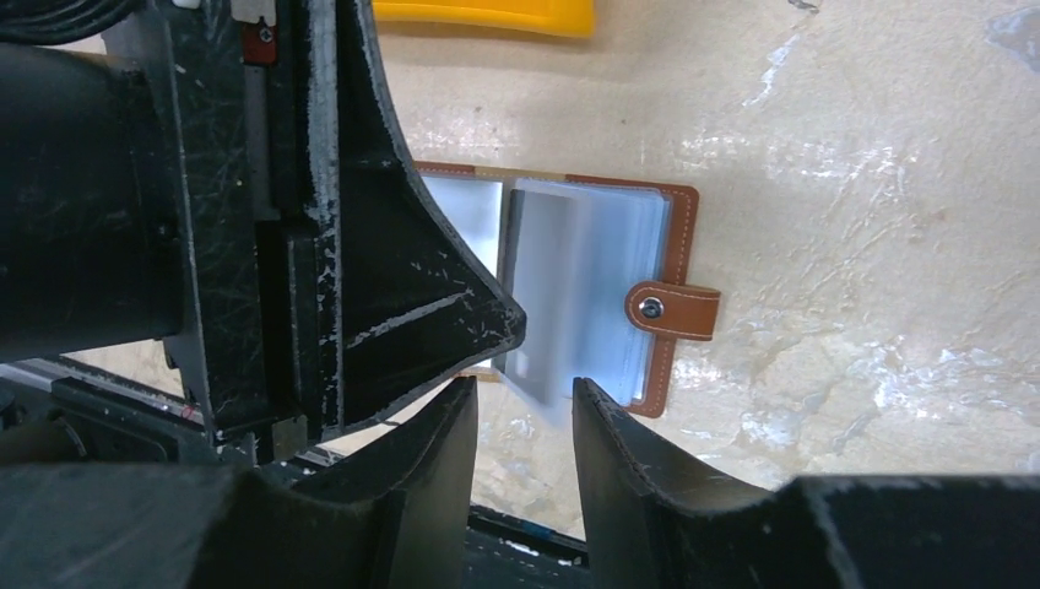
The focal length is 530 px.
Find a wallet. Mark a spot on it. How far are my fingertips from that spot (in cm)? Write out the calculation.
Where the fingertips would meet: at (523, 396), depth ≈ 14.8 cm
Wallet: at (579, 238), depth ≈ 24.0 cm
Forward = object depth - fingertip depth = 24.0 - 14.8 = 9.2 cm
Right of the fingertips ≈ 2.4 cm
Down from the fingertips ≈ -5.5 cm
Distance = √(forward² + right² + down²) = √(9.2² + 2.4² + (-5.5)²) = 11.0 cm
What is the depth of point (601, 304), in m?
0.235
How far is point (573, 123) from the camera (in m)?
0.234
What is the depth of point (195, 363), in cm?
10.1
